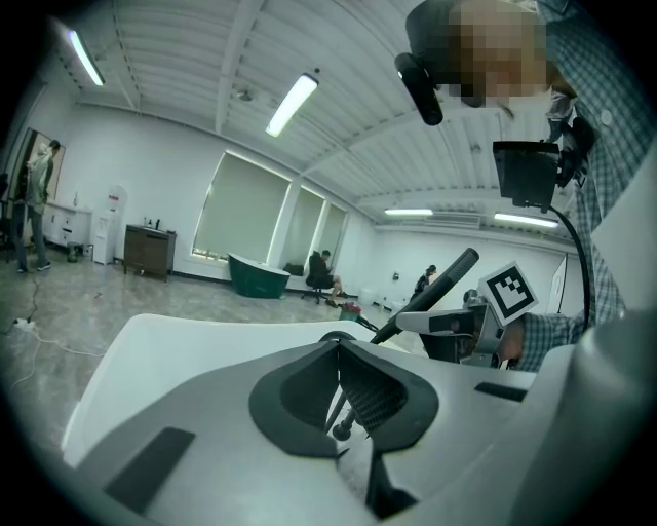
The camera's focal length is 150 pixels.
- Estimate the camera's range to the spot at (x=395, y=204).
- Roughly 150.2 inches.
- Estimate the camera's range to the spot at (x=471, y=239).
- Roughly 125.9 inches.
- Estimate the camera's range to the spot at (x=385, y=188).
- Roughly 137.7 inches.
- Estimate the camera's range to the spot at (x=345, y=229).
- Roughly 186.6 inches.
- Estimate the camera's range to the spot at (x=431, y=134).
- Roughly 63.5 inches.
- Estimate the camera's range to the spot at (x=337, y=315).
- Roughly 127.2 inches.
